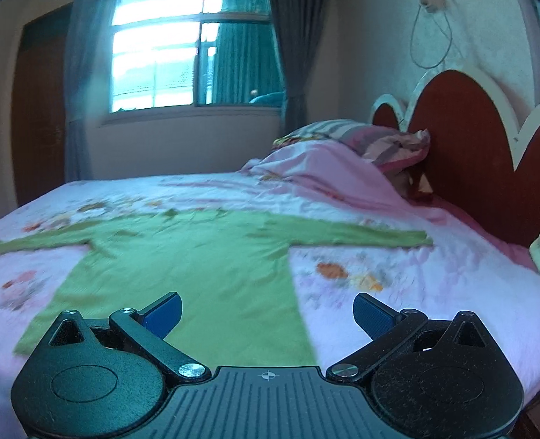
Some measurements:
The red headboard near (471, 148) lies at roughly 68.7 cm from the camera.
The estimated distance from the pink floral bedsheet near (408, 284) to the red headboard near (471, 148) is 66.9 cm.
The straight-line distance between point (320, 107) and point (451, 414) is 218.9 cm.
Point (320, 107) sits 196.3 cm from the camera.
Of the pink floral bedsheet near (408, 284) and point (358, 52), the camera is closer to the pink floral bedsheet near (408, 284).
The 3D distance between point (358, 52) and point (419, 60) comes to 77.1 cm.
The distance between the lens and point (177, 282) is 37.7 cm.
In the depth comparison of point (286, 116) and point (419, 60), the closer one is point (419, 60).
